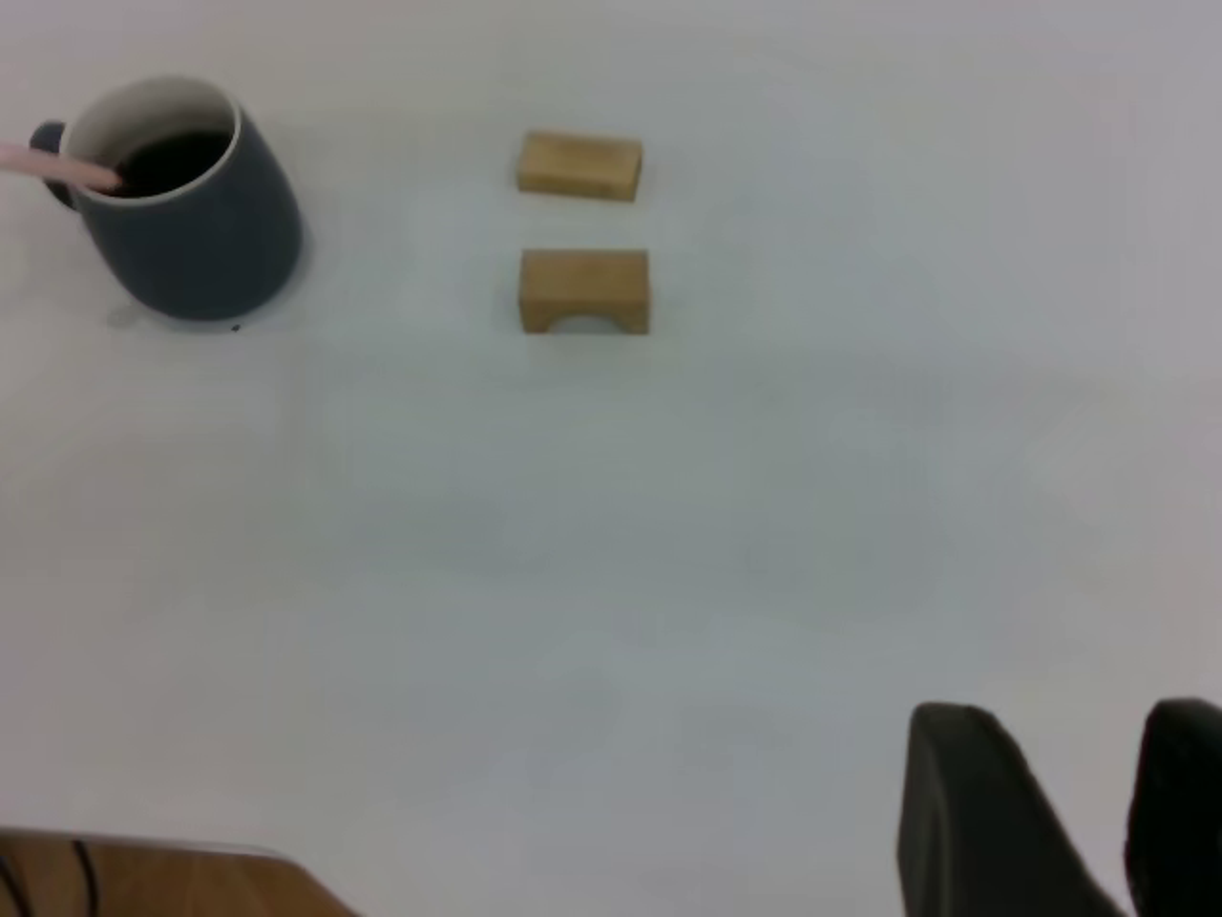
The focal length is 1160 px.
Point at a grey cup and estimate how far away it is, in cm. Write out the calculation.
Position in the image: (205, 249)
Endpoints: (99, 249), (263, 140)
Size in the image = sqrt((263 - 99)^2 + (249 - 140)^2) = 197 px
Real size ≈ 8.6 cm
Distance from the camera = focal length * real size / size in the image = 1160 * 8.6 / 197 = 50.6 cm
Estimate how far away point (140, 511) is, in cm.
51.6
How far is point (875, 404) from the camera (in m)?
0.532
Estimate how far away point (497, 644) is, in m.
0.484
